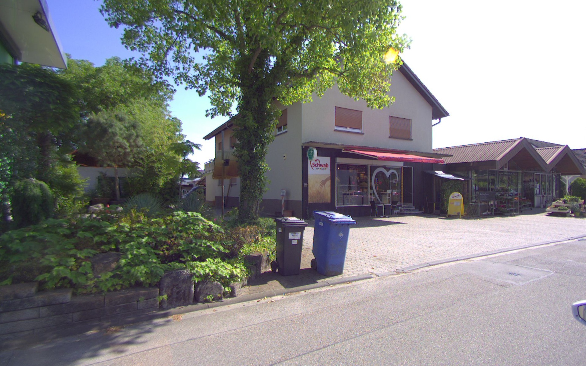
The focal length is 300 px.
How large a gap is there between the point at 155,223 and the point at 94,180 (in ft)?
56.1

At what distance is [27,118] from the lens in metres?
6.91

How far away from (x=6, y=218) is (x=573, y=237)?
15.4 meters

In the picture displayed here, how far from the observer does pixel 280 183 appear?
652 inches

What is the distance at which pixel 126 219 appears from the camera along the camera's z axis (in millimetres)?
5104

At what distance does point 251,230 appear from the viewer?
19.9 feet

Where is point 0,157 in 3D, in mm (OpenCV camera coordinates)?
(-5387, -492, 5485)

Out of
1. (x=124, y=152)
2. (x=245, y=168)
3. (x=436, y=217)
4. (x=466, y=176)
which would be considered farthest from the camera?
(x=466, y=176)

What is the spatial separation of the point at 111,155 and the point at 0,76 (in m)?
11.9

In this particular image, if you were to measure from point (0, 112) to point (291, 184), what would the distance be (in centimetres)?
1133

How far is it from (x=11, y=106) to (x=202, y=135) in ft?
75.6

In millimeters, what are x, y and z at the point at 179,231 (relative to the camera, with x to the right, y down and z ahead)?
(-1940, 742, 5030)

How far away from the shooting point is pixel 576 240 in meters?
9.16

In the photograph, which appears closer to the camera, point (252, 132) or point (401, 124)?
point (252, 132)

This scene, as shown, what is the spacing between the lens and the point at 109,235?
15.5 feet

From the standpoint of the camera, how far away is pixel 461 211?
1675 centimetres

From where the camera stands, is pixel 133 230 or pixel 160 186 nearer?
pixel 133 230

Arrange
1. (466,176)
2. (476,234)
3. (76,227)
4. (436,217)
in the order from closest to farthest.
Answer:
(76,227) → (476,234) → (436,217) → (466,176)

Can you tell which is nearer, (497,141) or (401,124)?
(401,124)

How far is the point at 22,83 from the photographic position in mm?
6471

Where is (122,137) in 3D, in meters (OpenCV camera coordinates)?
(-9.46, -2.53, 16.42)

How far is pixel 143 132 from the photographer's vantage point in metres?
18.7

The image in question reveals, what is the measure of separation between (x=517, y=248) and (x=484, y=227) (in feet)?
15.5
